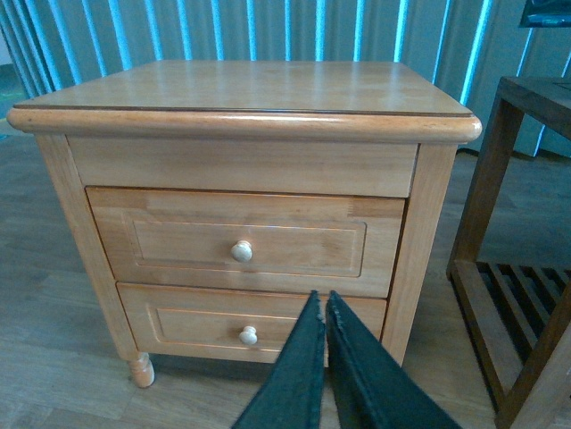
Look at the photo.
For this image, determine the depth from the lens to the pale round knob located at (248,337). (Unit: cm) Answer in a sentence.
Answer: Relative to the camera, the pale round knob located at (248,337) sits at a depth of 50.3 cm.
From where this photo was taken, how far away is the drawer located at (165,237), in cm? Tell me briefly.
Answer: The depth of the drawer located at (165,237) is 44.2 cm.
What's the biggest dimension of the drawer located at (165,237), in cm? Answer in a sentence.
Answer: Measured along its longest side, the drawer located at (165,237) is about 36.8 cm.
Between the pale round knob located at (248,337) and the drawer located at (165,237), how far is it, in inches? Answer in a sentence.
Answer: Between the drawer located at (165,237) and the pale round knob located at (248,337), the distance is 7.3 in.
